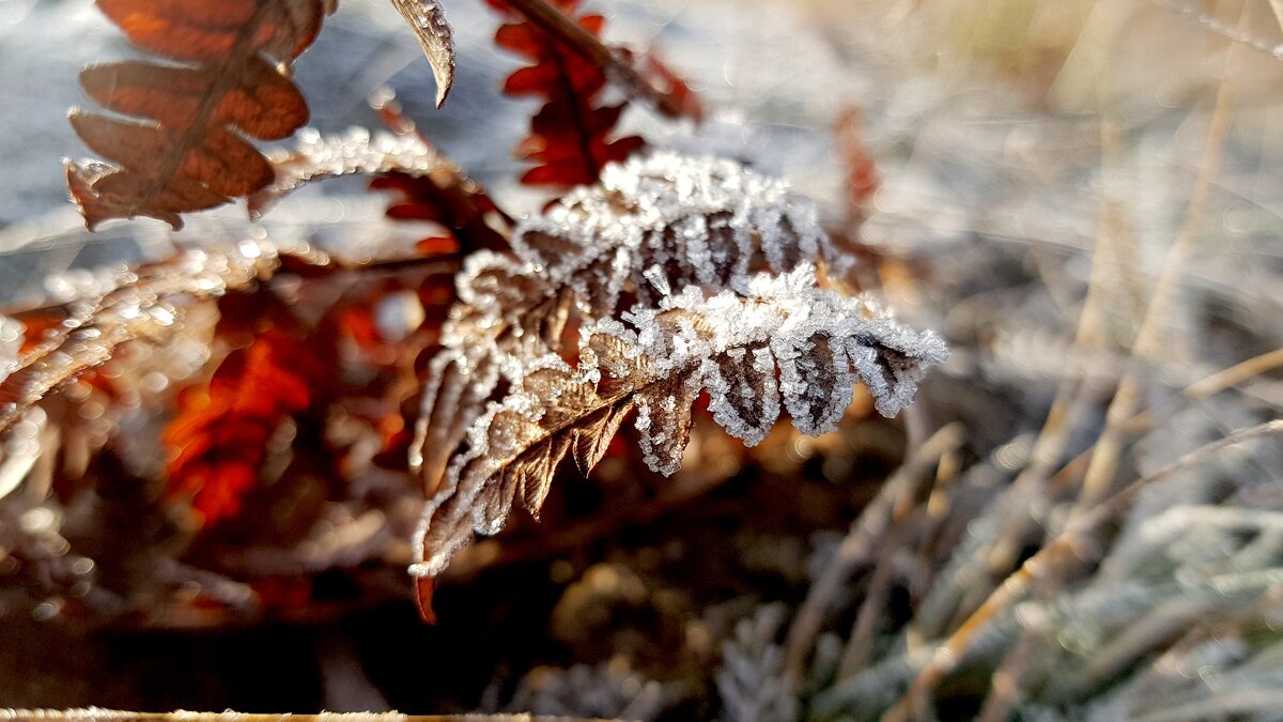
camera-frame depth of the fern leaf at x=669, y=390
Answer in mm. 87
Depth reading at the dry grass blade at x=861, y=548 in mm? 143
